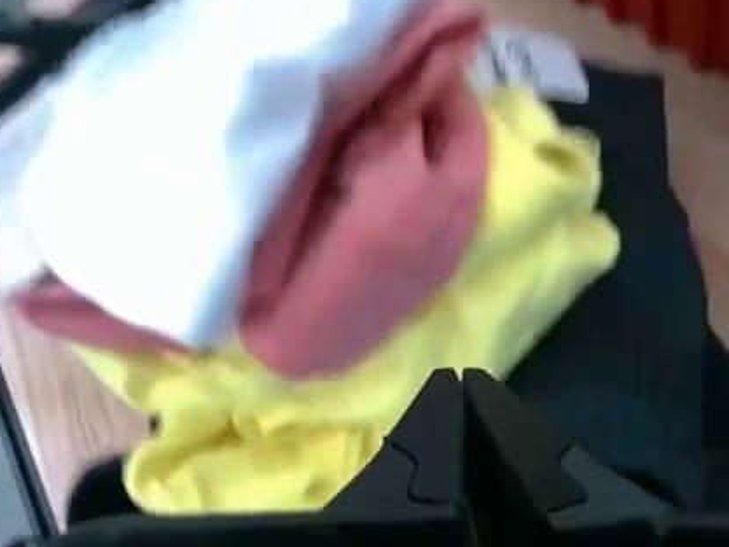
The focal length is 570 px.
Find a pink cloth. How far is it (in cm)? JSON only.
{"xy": [373, 226], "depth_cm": 14.2}
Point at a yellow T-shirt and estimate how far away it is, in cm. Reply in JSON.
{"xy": [268, 453], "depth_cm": 19.4}
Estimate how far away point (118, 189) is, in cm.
14.8
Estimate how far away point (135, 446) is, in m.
0.37
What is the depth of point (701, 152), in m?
0.31
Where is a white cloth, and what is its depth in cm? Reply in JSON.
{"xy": [154, 123], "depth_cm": 14.5}
